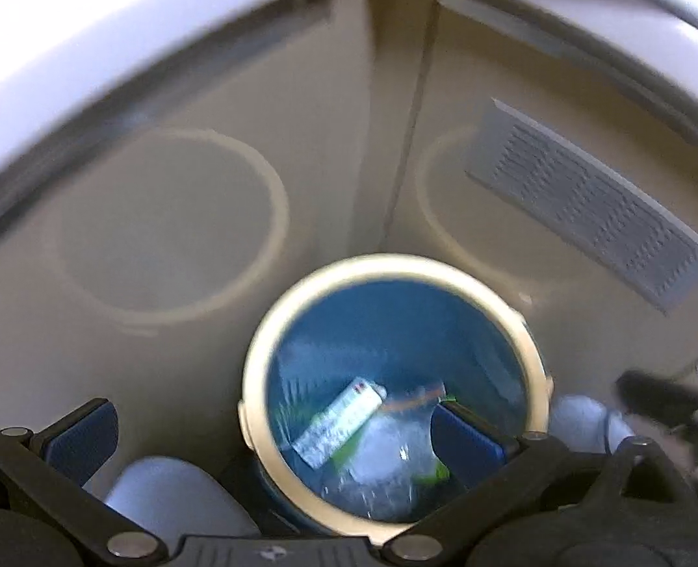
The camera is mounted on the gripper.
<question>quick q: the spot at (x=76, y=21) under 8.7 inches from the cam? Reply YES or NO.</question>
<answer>YES</answer>
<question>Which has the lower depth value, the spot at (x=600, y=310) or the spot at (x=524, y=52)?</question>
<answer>the spot at (x=524, y=52)</answer>
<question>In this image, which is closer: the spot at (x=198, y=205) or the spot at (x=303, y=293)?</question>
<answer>the spot at (x=198, y=205)</answer>
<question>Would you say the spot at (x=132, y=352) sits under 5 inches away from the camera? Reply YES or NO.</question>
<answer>NO</answer>
